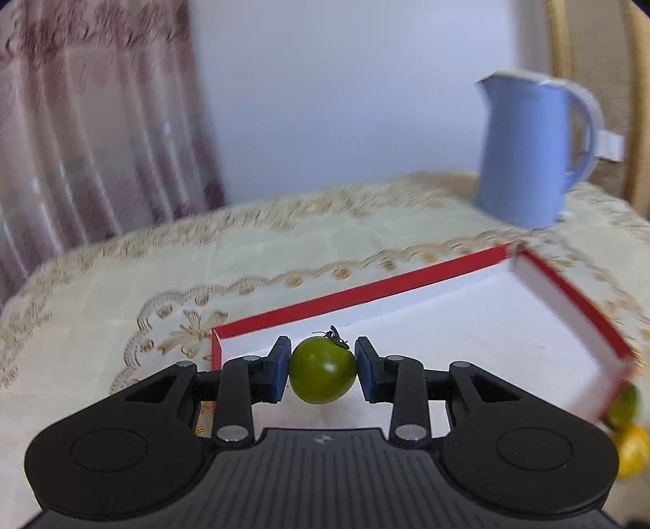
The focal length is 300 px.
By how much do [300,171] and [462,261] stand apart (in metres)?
0.992

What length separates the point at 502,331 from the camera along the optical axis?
23.4 centimetres

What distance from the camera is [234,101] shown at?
3.303ft

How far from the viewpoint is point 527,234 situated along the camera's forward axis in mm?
368

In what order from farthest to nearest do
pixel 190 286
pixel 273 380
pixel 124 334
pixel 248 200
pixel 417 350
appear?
1. pixel 248 200
2. pixel 190 286
3. pixel 124 334
4. pixel 417 350
5. pixel 273 380

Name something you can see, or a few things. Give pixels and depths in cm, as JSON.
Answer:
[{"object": "small green tomato", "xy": [322, 370], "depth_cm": 12.6}]

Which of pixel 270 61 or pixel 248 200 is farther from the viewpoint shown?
pixel 248 200

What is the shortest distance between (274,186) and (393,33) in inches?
30.69

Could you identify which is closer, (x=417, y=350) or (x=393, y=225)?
(x=417, y=350)

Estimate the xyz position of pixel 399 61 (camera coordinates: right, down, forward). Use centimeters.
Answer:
(27.9, -75.9, 89.4)

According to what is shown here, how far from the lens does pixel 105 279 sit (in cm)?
37.1

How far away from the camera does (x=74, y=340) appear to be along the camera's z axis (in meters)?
0.271

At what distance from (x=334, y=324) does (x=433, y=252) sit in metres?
0.167

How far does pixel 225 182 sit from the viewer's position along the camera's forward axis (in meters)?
1.205

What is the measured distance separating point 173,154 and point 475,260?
1.080m

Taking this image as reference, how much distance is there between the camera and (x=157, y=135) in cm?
88.7

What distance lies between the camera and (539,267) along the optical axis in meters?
0.258

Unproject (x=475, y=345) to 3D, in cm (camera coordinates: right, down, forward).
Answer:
(12.8, 6.3, 22.7)
